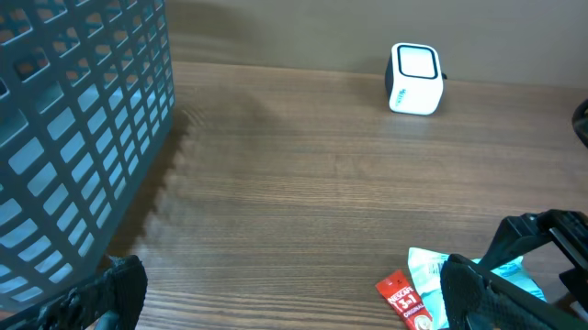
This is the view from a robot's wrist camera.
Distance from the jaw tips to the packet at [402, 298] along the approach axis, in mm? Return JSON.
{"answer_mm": 140}
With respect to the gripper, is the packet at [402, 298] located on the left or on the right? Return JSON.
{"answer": "right"}
